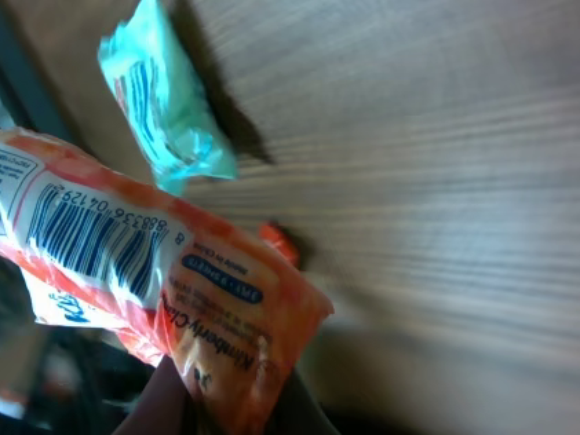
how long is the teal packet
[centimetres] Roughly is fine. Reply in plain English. At full length, the teal packet measures close to 10cm.
